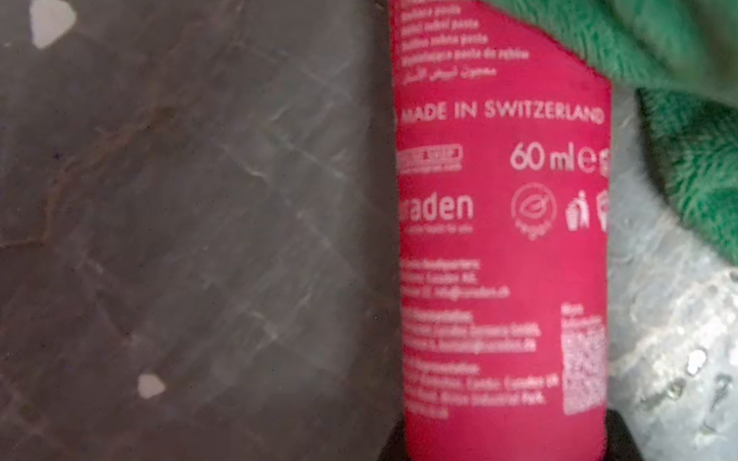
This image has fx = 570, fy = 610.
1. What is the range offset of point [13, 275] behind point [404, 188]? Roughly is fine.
4 cm
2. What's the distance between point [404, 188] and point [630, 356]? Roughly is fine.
5 cm
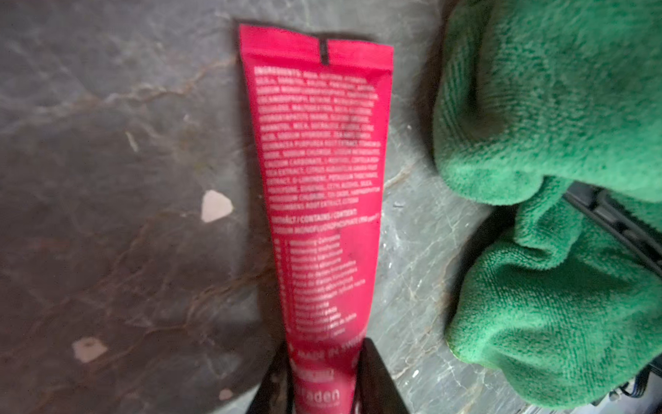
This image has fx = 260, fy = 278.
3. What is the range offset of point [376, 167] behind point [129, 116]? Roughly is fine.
2 cm
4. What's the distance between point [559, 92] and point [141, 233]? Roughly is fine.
12 cm
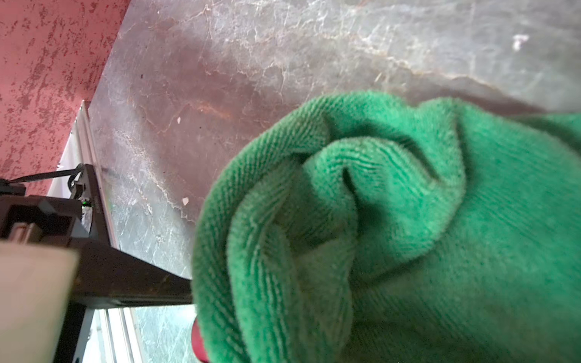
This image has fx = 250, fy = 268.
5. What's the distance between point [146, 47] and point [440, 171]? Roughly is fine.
39 cm
